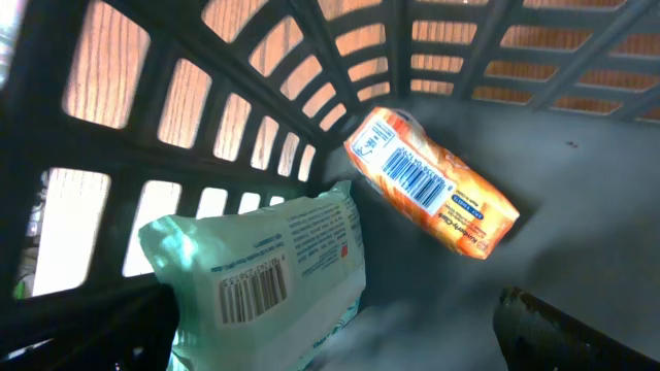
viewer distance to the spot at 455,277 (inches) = 7.3
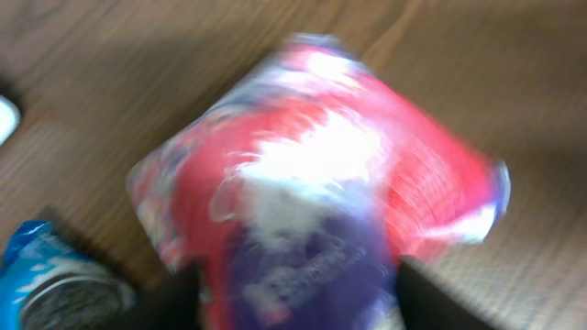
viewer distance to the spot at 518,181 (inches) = 7.1
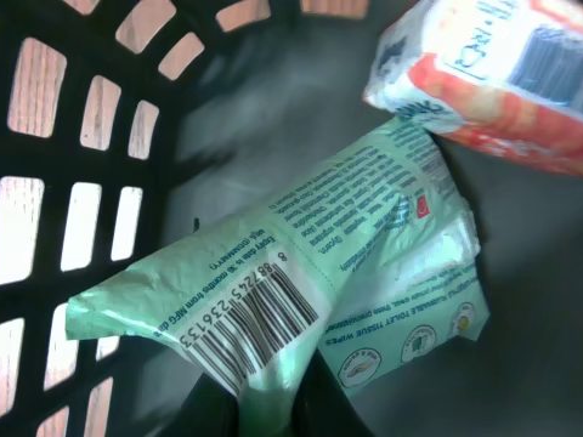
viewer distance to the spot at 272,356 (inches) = 2.7
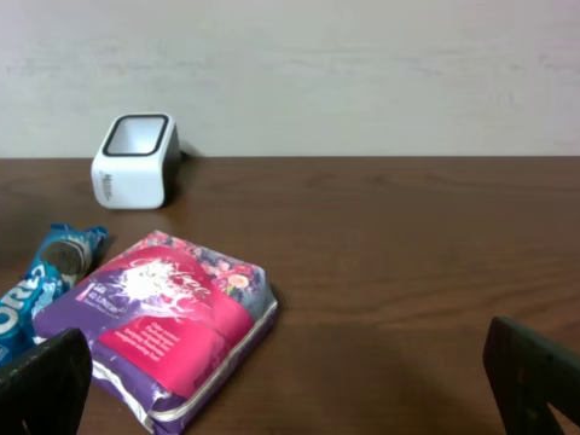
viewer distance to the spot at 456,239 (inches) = 16.3
